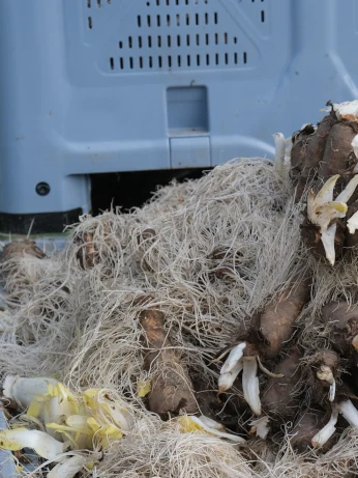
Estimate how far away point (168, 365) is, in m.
2.099
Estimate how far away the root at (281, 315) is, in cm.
224.3
